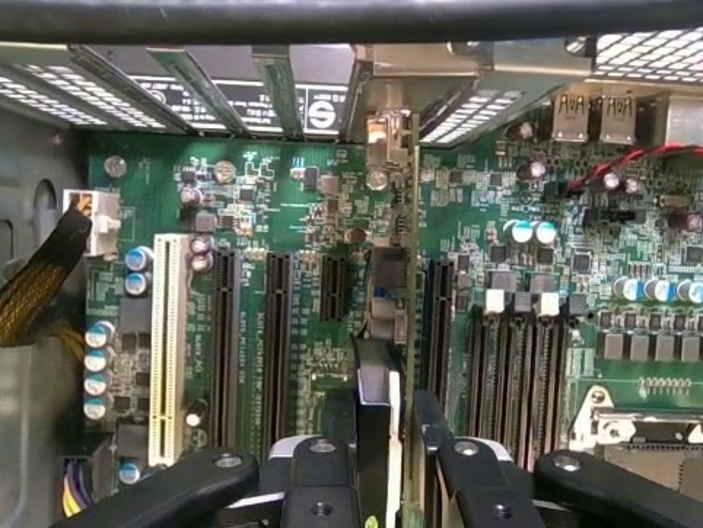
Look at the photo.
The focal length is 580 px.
How far is the board @ (x=295, y=187) from me, looking through this camera? Use inches. No need to be exact. About 9 inches
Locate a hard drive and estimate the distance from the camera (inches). Can't see any hard drive
Can you tell how far the surface at (x=626, y=167) is from the camera? Use inches. No need to be exact. About 9 inches
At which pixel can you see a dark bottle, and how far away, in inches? No dark bottle in view
